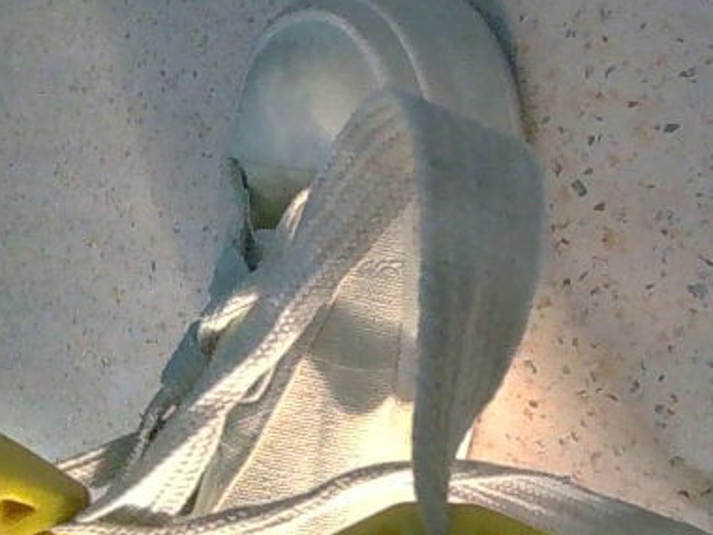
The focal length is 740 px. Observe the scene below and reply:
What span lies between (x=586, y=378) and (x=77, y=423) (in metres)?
0.327

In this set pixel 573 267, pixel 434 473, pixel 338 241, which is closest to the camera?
pixel 434 473

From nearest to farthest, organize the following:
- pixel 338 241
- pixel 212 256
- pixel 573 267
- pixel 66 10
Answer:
pixel 338 241 < pixel 573 267 < pixel 212 256 < pixel 66 10

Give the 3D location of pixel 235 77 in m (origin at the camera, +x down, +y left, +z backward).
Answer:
(-0.074, 0.047, -0.292)

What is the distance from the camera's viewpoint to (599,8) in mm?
180

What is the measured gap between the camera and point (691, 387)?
0.170m

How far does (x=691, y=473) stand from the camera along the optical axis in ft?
0.565

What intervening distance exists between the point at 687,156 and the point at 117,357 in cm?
30.4

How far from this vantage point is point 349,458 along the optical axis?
175 mm

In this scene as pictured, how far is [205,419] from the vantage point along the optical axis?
0.468ft

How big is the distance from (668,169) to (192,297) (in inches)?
8.62

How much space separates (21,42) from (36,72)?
1.03 inches

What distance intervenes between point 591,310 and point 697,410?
0.036 m

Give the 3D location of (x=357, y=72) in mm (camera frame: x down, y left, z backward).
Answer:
(-47, 0, -176)

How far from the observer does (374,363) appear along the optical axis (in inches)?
6.92

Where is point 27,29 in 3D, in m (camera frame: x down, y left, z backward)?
(-0.134, 0.184, -0.431)

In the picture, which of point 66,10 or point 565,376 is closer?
point 565,376

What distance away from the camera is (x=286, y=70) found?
190mm

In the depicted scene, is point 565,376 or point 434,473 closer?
point 434,473

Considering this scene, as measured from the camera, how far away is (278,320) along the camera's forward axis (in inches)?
5.31

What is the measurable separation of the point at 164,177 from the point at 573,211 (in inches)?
8.12

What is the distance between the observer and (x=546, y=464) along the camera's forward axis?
20.3 cm

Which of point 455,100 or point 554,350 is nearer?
point 455,100
